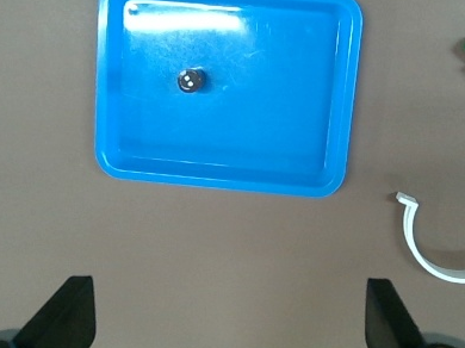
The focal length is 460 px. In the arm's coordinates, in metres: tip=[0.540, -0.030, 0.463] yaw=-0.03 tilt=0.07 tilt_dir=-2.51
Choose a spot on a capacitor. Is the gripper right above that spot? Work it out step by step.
Capacitor: at (190, 80)
Going straight down, the gripper lands at: (270, 131)
Error right in the image ≈ -0.098 m
Error up in the image ≈ 0.071 m
Image right, in the arm's axes = (cos(yaw), sin(yaw)) = (cos(-0.03), sin(-0.03)) = (1.000, -0.030)
Image up, in the arm's axes = (-sin(yaw), cos(yaw)) = (0.030, 1.000)
Move = error right * image right + error up * image up = -0.098 * (1.000, -0.030) + 0.071 * (0.030, 1.000) = (-0.096, 0.074) m
Goal = tip + move = (0.540, -0.030) + (-0.096, 0.074) = (0.444, 0.044) m
Distance to move = sqrt((-0.096)^2 + 0.074^2) = 0.121 m
Lined up (within 0.02 m)? 0.121 >= 0.02, so no
